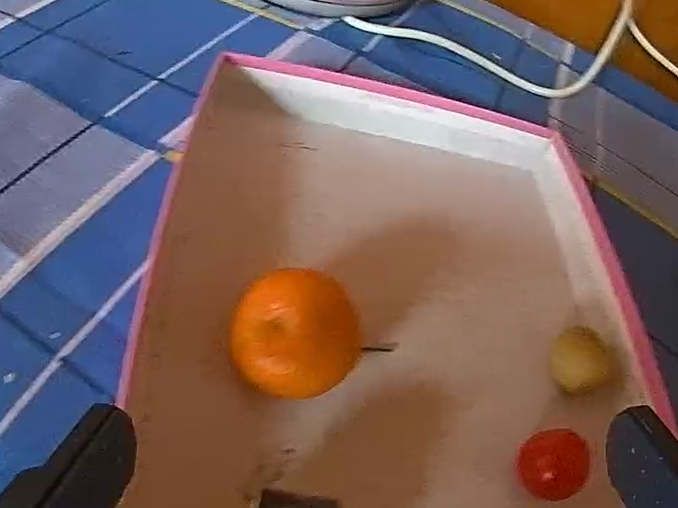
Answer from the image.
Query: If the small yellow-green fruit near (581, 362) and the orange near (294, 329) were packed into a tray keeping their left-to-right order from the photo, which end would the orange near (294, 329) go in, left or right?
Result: left
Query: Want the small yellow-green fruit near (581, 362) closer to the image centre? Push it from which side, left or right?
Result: right
